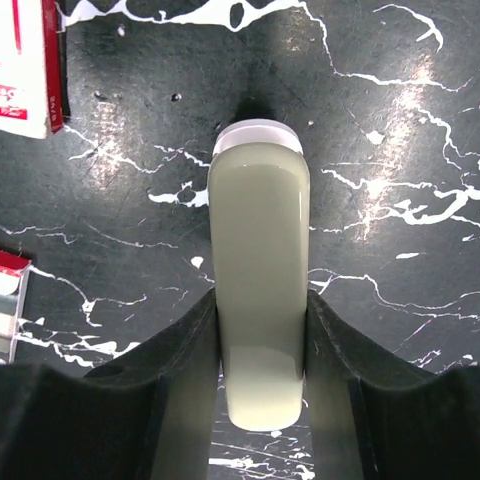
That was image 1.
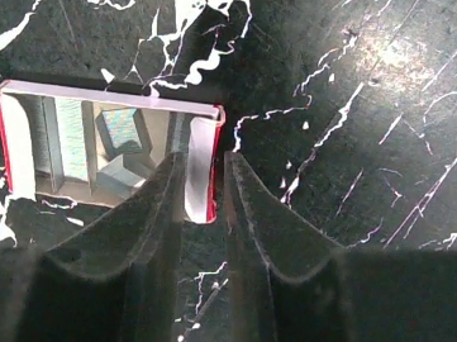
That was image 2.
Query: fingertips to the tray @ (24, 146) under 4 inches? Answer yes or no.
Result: yes
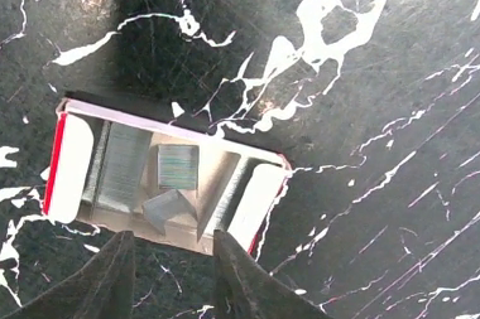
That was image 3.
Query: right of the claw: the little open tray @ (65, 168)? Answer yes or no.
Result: no
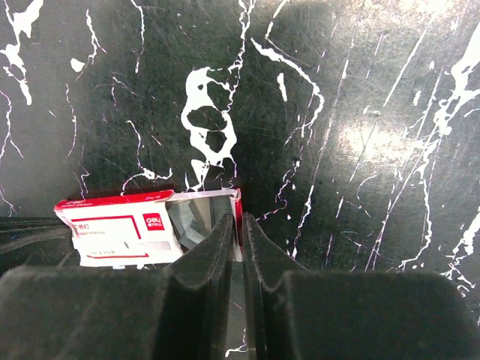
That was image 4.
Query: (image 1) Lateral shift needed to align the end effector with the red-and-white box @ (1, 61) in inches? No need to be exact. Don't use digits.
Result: three inches to the left
